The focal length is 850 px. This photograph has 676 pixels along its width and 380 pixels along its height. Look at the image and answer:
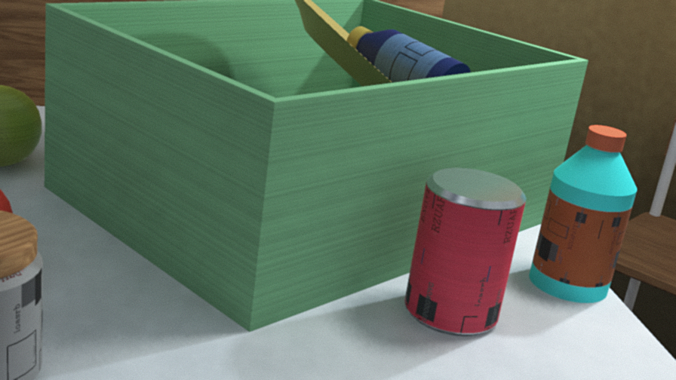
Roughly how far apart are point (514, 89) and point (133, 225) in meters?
0.34

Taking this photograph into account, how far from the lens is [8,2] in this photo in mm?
1226

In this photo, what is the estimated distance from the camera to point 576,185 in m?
0.69

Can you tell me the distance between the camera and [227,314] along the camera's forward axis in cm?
62.1

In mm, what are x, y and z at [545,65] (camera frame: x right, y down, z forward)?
(188, -113, 771)

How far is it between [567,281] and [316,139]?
0.27 m

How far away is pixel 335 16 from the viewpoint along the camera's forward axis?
38.39 inches

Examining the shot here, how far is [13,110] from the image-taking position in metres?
0.79

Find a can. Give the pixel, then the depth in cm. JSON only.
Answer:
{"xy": [463, 250], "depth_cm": 61.0}

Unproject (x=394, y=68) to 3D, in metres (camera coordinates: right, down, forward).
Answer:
(0.053, -0.112, 0.793)

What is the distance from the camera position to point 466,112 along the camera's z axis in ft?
2.31

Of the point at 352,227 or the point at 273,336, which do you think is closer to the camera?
the point at 273,336

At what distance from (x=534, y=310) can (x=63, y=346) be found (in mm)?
365

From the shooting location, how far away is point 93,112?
706mm

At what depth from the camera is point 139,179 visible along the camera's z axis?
0.67m

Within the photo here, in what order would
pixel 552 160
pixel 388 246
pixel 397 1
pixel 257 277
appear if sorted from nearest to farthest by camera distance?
pixel 257 277
pixel 388 246
pixel 552 160
pixel 397 1

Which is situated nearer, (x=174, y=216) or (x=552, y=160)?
(x=174, y=216)

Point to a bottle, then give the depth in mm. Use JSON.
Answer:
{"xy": [585, 220], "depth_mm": 692}

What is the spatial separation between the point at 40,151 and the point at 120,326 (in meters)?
0.35
